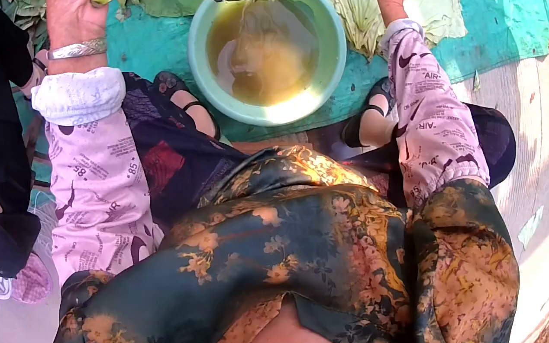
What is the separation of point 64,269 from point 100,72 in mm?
201

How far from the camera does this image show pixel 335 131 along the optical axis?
68.9cm

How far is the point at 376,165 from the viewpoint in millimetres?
400

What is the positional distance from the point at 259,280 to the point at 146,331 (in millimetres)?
110

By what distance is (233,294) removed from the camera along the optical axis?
0.218 meters

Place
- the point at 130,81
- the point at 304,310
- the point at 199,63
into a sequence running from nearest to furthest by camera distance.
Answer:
1. the point at 304,310
2. the point at 130,81
3. the point at 199,63

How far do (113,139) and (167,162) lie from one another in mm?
96

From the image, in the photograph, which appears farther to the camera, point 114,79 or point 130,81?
point 130,81

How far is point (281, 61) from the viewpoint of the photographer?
602mm

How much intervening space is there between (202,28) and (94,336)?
585 millimetres

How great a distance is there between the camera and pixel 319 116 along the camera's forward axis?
0.666 m

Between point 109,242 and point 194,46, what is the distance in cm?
45.8

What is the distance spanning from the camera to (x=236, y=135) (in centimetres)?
68.0

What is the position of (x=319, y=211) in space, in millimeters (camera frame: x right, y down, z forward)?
(41, 36, 235)

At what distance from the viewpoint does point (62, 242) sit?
210mm

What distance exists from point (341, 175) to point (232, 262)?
19.8cm

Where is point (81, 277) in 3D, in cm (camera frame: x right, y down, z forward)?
(-18.0, 10.9, 19.1)

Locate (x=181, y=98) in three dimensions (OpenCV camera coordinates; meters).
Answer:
(-0.213, -0.169, 0.573)

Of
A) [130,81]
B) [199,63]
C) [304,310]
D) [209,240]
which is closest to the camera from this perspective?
[304,310]

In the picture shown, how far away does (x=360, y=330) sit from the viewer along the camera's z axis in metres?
0.163

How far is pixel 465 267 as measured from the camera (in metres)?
0.138

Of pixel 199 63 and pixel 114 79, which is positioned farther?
pixel 199 63
